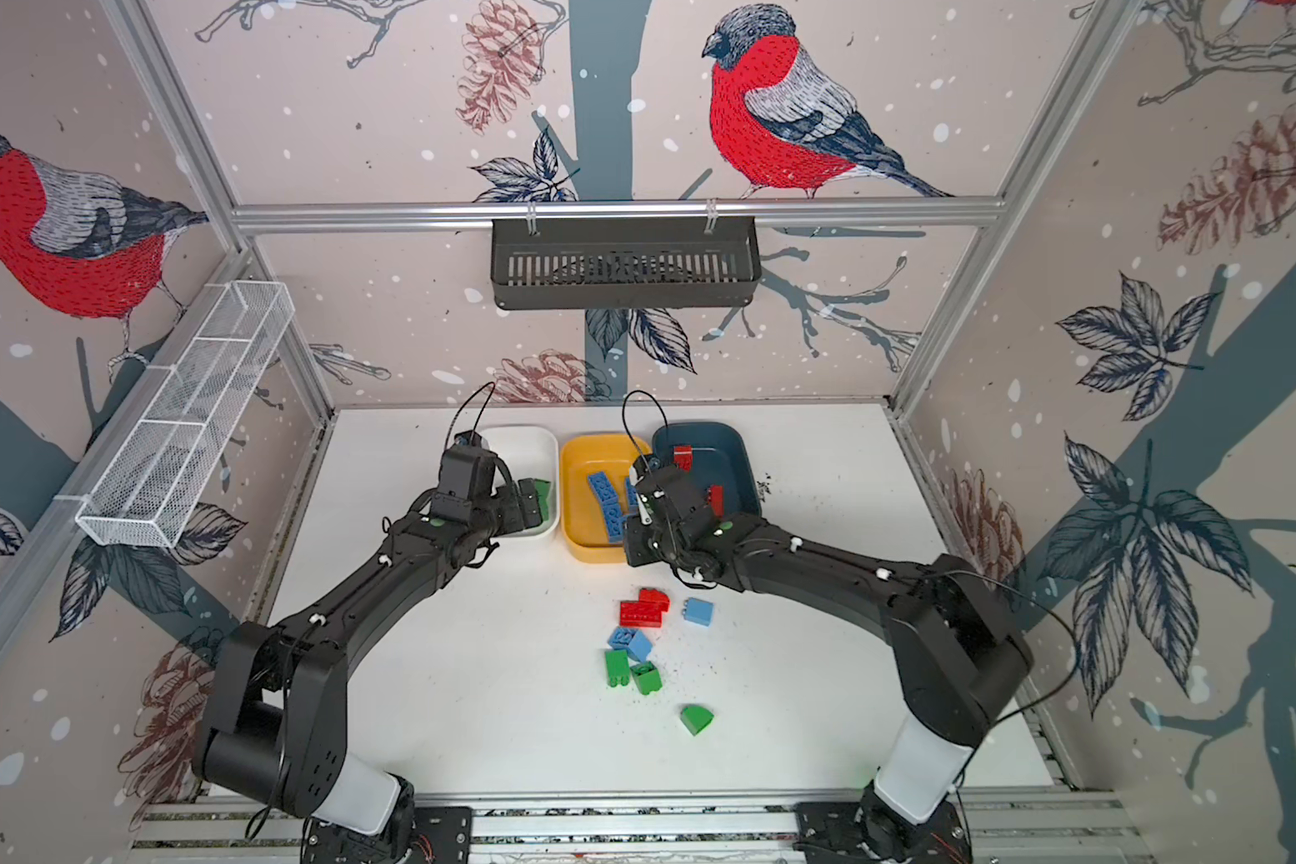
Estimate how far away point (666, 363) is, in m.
1.218
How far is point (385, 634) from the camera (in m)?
0.544
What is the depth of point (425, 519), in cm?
65.9
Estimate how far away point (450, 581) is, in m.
0.654
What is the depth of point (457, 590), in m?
0.976
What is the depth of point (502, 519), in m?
0.809
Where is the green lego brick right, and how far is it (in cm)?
(697, 718), 82.1 cm
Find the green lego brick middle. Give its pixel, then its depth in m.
(647, 679), 0.858 m
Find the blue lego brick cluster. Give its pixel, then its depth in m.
(633, 641), 0.876 m
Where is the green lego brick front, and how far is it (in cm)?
(617, 664), 86.9 cm
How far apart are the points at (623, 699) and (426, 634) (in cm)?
31.9
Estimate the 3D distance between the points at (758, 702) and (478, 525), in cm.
48.0
